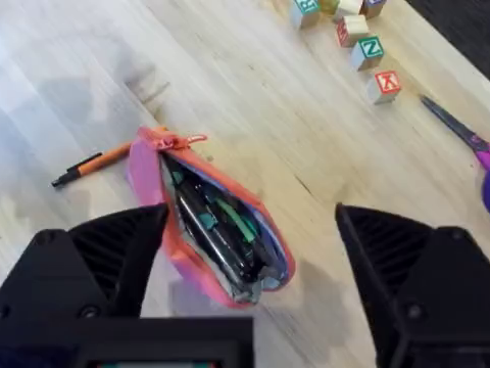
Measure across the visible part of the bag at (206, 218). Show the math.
Actual size ≈ 21.1 cm
Opposite edges: (143, 127), (259, 294)
Size in pixels = sqrt((259 - 143)^2 + (294 - 127)^2) = 203 px
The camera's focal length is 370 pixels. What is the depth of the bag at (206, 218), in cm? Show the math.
Depth = focal length * actual size / size in pixels = 370 * 21.1 / 203 = 38.5 cm
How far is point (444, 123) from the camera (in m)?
0.506
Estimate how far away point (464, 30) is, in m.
1.658
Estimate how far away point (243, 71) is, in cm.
50.2
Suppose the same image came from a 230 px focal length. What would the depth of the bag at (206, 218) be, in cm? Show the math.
Depth = focal length * actual size / size in pixels = 230 * 21.1 / 203 = 23.9 cm
